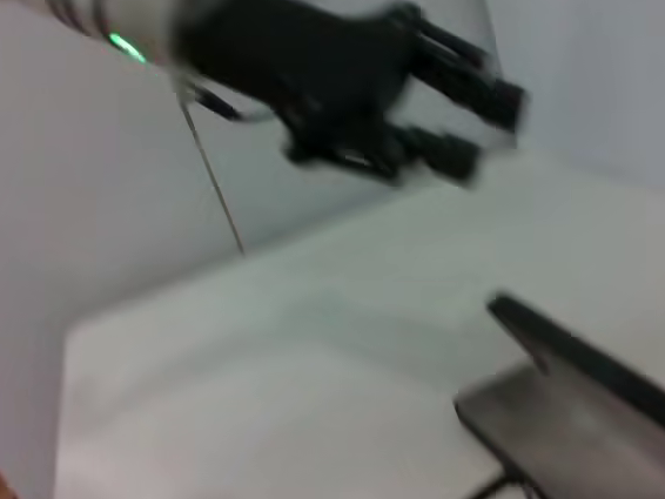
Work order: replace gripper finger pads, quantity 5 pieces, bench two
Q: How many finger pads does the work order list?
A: The work order lists 5 pieces.
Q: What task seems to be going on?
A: A robot arm working at a table
Q: Say the depth of the spot at x=481, y=189. (Unit: cm)
A: 83.8 centimetres
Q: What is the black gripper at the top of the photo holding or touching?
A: Nothing that can be seen
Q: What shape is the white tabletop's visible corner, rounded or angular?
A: The visible corner of the tabletop is angular.
